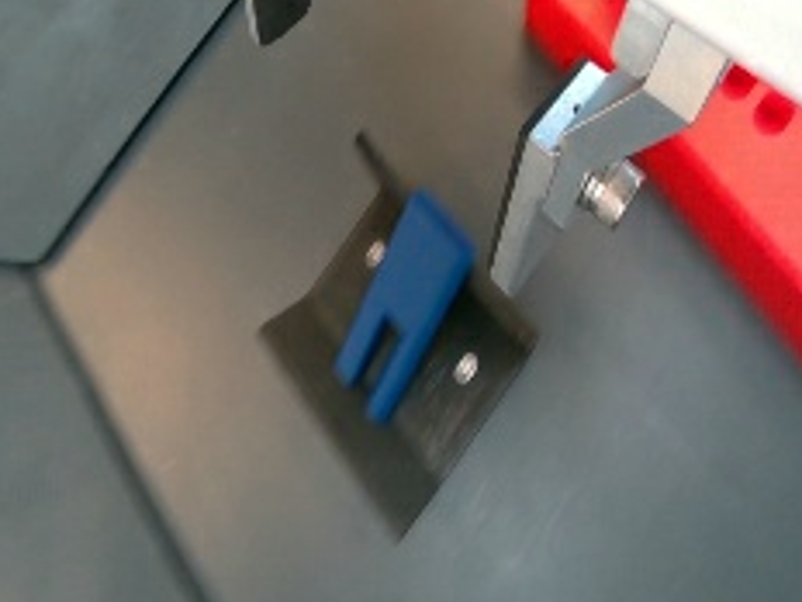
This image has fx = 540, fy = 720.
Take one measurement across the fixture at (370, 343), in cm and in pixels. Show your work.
Real size ≈ 11.7 cm
Edges: (298, 395), (481, 264)
Size in the image = √((481 − 298)² + (395 − 264)²) = 225 px
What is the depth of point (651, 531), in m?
0.283
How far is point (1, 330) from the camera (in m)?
0.382
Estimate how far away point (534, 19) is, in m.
0.337
